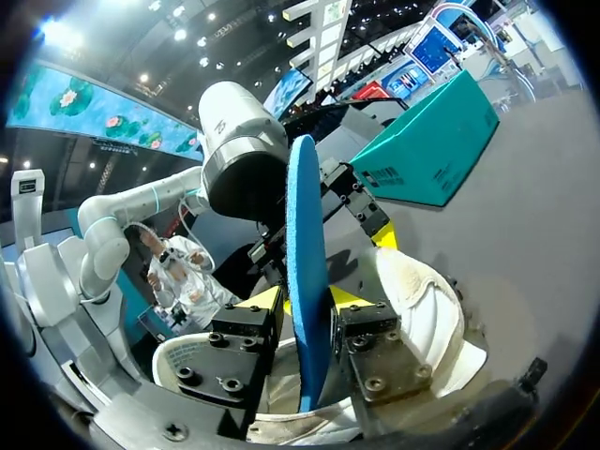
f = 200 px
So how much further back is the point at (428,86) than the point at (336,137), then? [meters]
2.17 m
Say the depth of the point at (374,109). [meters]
2.37 m
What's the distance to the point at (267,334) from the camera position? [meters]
0.08 m
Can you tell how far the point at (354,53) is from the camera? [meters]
5.55 m
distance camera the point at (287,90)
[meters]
5.82 m
